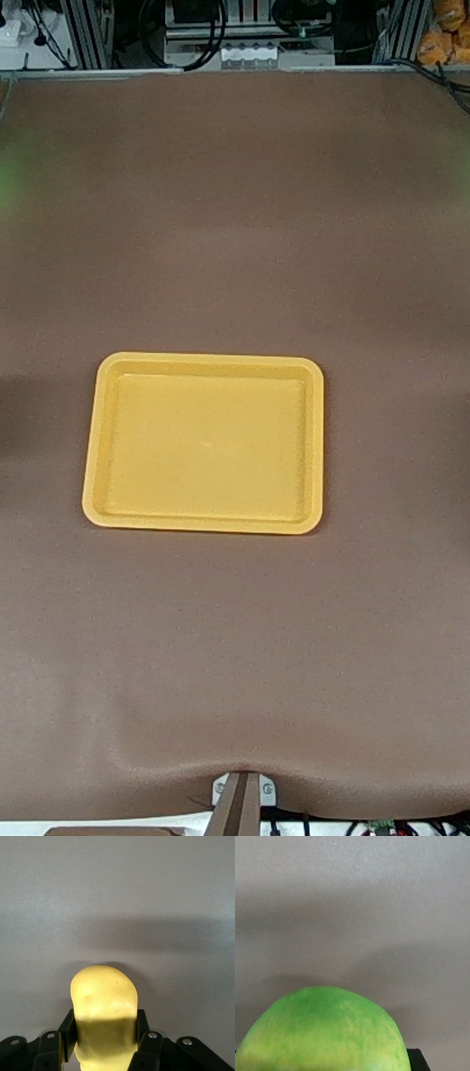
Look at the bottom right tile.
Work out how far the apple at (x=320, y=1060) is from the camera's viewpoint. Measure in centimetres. approx. 11.3 centimetres
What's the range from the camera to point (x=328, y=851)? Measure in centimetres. approx. 18.6 centimetres
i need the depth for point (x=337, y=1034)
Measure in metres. approx. 0.121 metres
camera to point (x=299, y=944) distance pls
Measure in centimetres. approx. 19.9 centimetres
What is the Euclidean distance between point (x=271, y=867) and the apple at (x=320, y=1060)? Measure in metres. approx. 0.125 metres
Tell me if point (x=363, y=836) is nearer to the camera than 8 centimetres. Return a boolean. false
